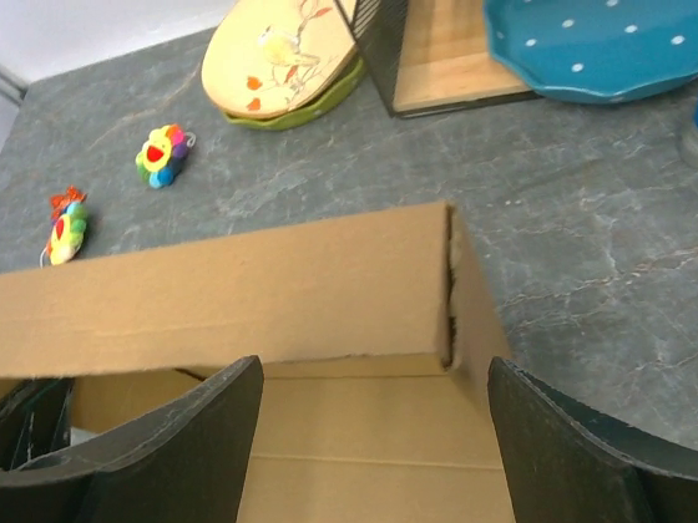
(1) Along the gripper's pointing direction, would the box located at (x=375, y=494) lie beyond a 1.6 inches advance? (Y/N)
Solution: N.
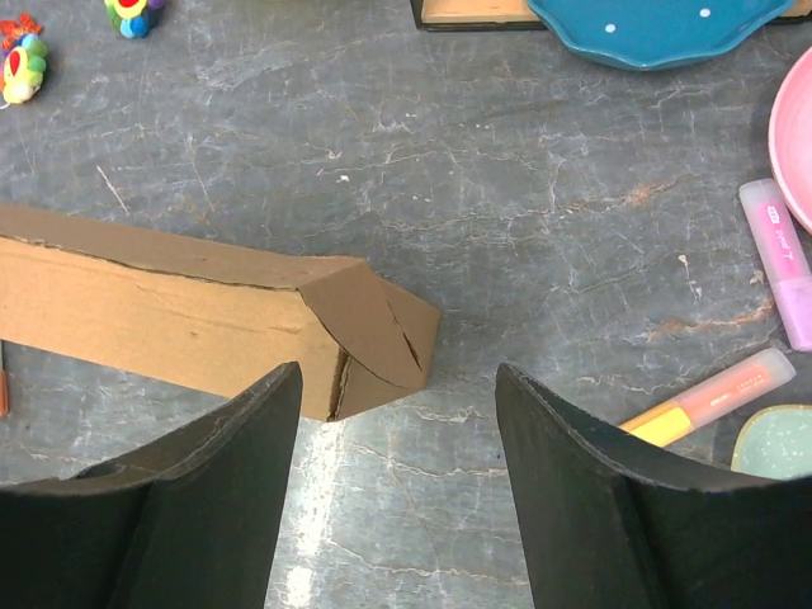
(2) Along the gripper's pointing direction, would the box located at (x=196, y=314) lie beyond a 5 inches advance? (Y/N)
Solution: N.
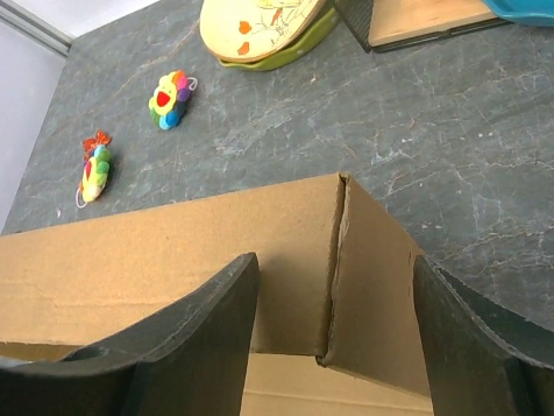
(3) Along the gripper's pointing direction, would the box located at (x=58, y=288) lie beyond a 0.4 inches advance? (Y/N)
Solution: Y.
